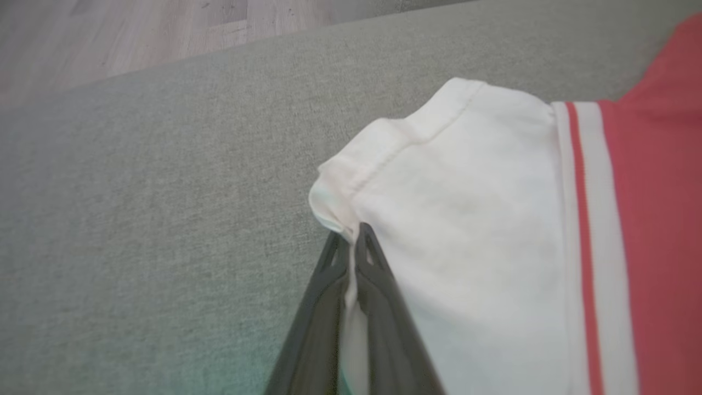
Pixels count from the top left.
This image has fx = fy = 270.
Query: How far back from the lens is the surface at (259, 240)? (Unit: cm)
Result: Around 10.4 centimeters
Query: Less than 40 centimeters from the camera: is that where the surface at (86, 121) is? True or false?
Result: True
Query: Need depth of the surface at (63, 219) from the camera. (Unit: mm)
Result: Around 124 millimeters
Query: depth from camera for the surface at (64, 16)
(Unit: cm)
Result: Around 92.2 centimeters
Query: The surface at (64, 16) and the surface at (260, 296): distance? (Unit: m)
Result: Around 1.540 meters
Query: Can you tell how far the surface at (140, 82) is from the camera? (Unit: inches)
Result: Around 6.9 inches
